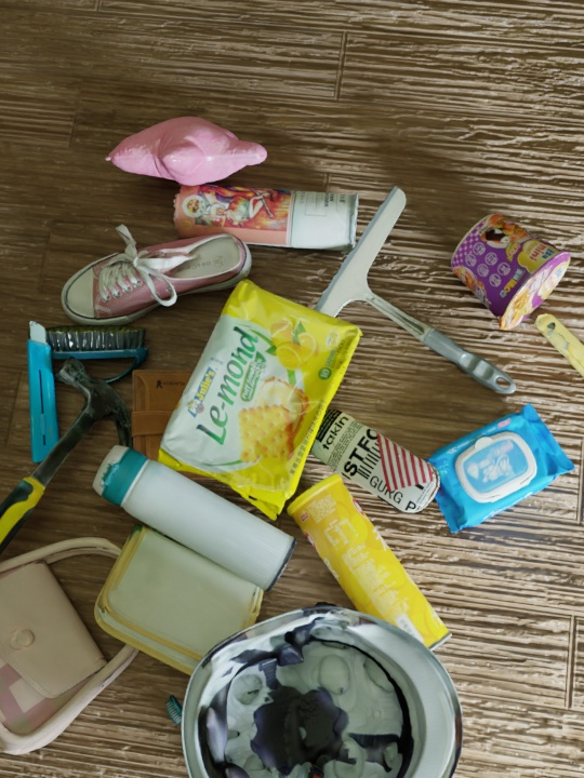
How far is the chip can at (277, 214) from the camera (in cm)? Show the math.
Edges: (174, 211), (357, 223)
True span parallel to the image plane ≈ 22.1 cm
Span in pixels = √((357 - 174)² + (223 - 211)²) = 183 px
Focal length ≈ 990 px
Depth = focal length × true span / span in pixels = 990 × 22.1 / 183 = 119.6 cm
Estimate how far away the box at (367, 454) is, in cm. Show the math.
Edges: (318, 429), (433, 498)
True span parallel to the image plane ≈ 14.8 cm
Span in pixels = √((433 - 318)² + (498 - 429)²) = 134 px
Depth = focal length × true span / span in pixels = 990 × 14.8 / 134 = 109.3 cm
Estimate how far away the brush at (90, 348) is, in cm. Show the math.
Edges: (49, 353), (147, 355)
True span parallel to the image plane ≈ 11.5 cm
Span in pixels = √((147 - 49)² + (355 - 353)²) = 98 px
Depth = focal length × true span / span in pixels = 990 × 11.5 / 98 = 116.2 cm
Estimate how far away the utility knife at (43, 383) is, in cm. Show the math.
Edges: (35, 321), (41, 461)
True span parallel to the image plane ≈ 16.2 cm
Span in pixels = √((41 - 35)² + (461 - 321)²) = 140 px
Depth = focal length × true span / span in pixels = 990 × 16.2 / 140 = 114.6 cm
